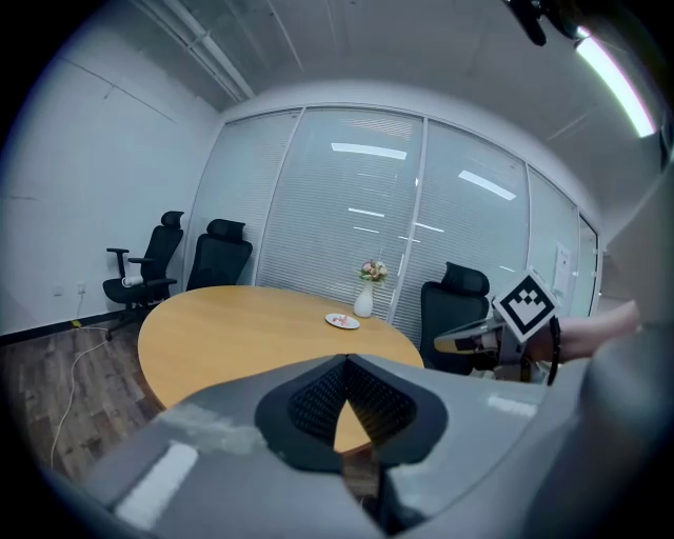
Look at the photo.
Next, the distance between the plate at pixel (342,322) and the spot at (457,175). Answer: It comes to 1322 mm.
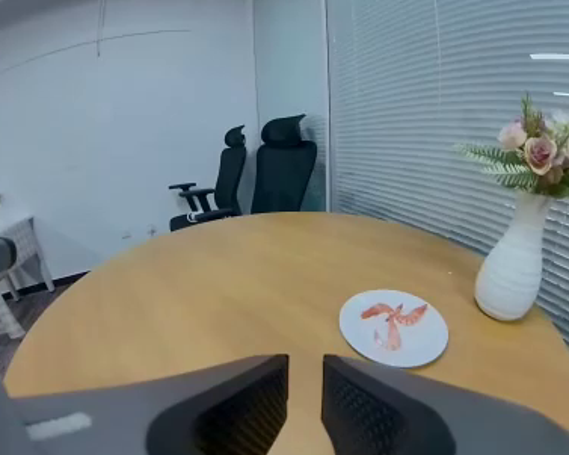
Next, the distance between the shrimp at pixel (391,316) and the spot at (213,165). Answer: It comes to 2073 mm.
